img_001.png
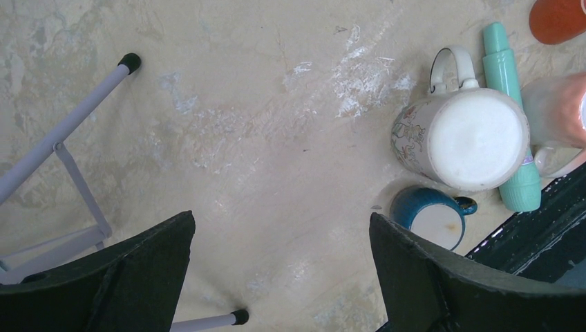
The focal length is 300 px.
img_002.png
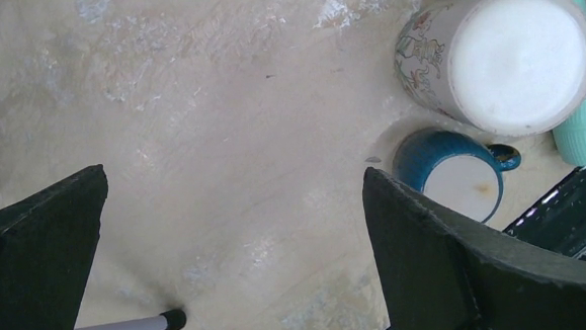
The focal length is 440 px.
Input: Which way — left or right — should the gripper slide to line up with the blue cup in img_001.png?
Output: right
